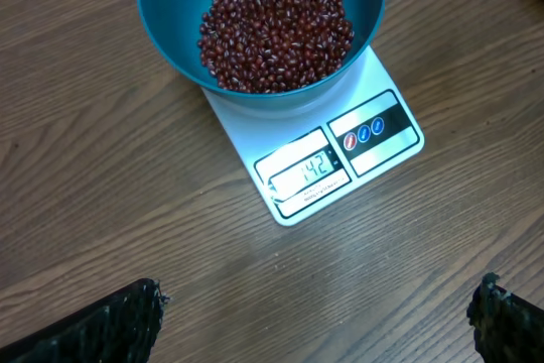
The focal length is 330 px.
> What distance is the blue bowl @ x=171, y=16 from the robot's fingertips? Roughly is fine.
25 cm
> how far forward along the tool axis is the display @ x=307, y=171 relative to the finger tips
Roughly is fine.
19 cm
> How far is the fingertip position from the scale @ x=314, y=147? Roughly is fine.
20 cm
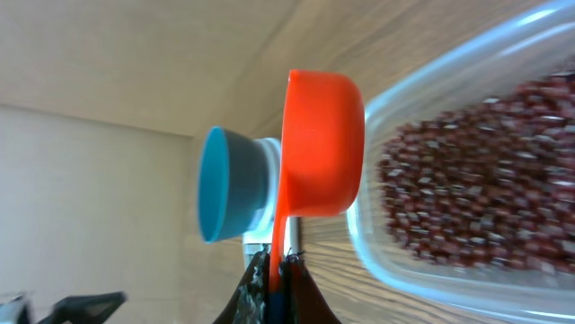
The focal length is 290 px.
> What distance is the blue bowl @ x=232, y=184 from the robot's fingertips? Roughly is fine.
26 cm
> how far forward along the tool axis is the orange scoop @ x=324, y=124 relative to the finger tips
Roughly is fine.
2 cm
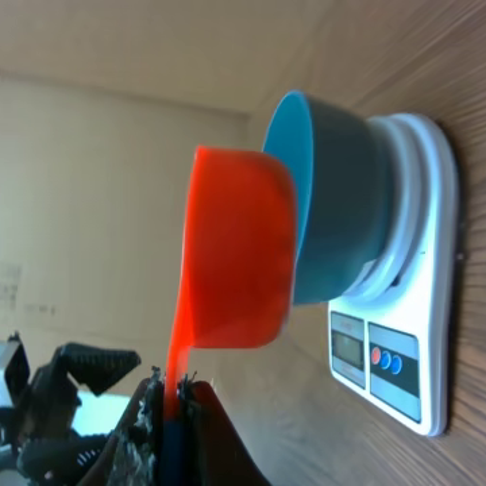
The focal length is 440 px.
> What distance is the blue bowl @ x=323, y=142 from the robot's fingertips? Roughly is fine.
21 cm
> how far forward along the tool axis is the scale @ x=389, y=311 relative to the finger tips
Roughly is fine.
19 cm
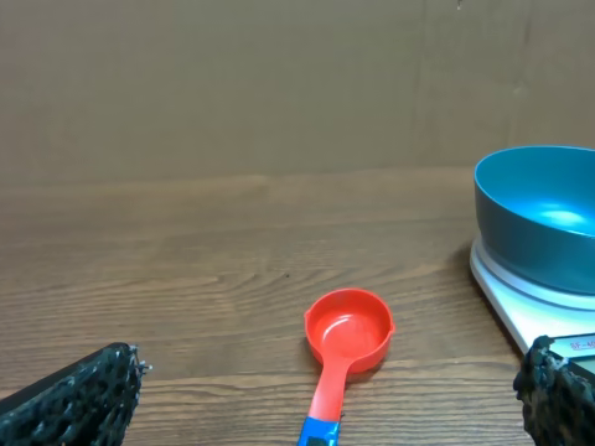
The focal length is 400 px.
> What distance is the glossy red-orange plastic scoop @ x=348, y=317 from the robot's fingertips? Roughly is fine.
23 cm
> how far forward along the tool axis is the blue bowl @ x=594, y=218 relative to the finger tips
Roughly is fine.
28 cm
